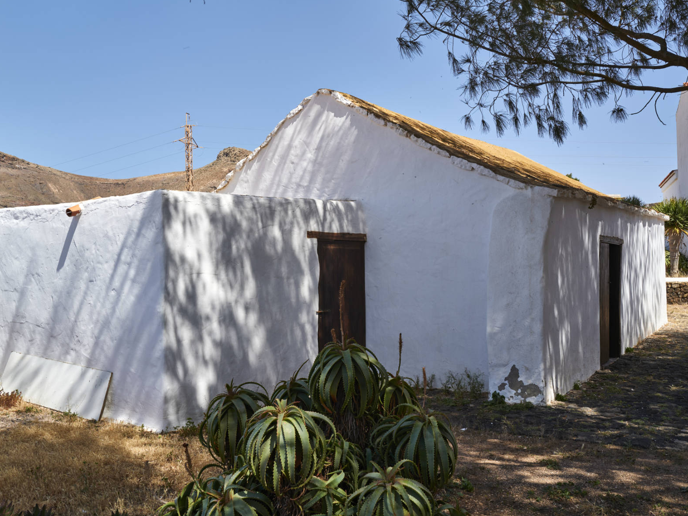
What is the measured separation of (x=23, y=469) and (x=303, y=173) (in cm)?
545

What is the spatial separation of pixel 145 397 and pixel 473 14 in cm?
588

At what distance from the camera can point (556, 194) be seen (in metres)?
6.30

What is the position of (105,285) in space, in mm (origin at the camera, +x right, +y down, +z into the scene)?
(-2709, 312, 6250)

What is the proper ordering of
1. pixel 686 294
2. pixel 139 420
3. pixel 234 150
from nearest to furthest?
pixel 139 420 < pixel 686 294 < pixel 234 150

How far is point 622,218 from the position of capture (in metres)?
9.65

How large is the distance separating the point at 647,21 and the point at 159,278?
6291 mm

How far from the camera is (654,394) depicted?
668 centimetres

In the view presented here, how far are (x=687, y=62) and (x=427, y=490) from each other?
6.25m

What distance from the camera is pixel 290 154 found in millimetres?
8683

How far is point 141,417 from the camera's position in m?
5.76

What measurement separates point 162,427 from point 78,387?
1.53m

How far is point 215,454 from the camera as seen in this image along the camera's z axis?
2.99m

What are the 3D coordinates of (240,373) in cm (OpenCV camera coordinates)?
(-119, 133, 621)

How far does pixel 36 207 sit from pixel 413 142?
5101 millimetres

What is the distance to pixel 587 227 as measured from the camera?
7696 millimetres

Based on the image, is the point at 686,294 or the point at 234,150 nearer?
the point at 686,294

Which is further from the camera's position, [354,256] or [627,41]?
[354,256]

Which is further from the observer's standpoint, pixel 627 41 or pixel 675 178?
pixel 675 178

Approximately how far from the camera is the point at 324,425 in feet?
8.85

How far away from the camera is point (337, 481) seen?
7.95 ft

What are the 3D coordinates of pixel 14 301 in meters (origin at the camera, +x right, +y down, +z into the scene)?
(-4.54, 0.60, 7.65)

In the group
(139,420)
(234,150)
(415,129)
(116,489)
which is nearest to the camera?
(116,489)
